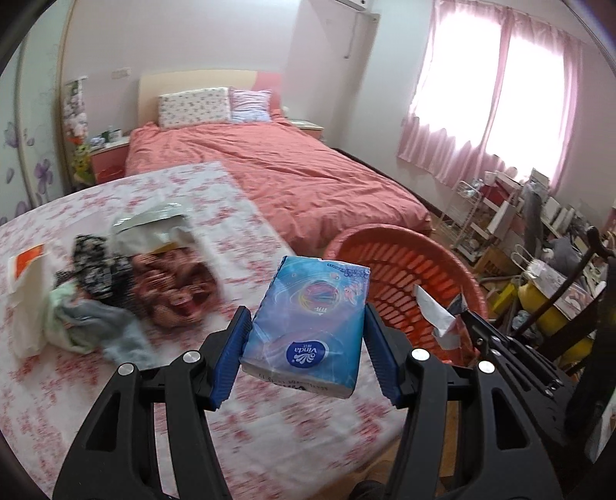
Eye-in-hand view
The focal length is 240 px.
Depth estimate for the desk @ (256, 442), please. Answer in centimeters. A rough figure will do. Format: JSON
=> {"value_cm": 13}
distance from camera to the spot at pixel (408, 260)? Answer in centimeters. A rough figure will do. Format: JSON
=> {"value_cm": 44}
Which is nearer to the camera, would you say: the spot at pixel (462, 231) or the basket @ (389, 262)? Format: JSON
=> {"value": "basket @ (389, 262)"}
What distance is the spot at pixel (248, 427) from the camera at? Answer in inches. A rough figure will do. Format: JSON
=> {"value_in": 5}
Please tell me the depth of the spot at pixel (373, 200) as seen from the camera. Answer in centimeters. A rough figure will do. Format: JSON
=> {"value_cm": 107}
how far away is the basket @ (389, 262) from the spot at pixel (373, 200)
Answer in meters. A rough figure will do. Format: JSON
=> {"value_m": 0.69}
